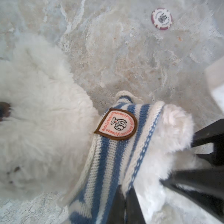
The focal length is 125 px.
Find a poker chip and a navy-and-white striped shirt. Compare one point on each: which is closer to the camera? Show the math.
Poker chip: at (161, 18), depth ≈ 23.4 cm
Navy-and-white striped shirt: at (112, 155), depth ≈ 10.9 cm
Depths: 10.9 < 23.4
Closer to the camera: navy-and-white striped shirt
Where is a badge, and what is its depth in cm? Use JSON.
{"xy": [116, 124], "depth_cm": 11.8}
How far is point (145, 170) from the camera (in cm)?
11.7
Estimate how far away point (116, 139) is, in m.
0.11
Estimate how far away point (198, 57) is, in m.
0.24
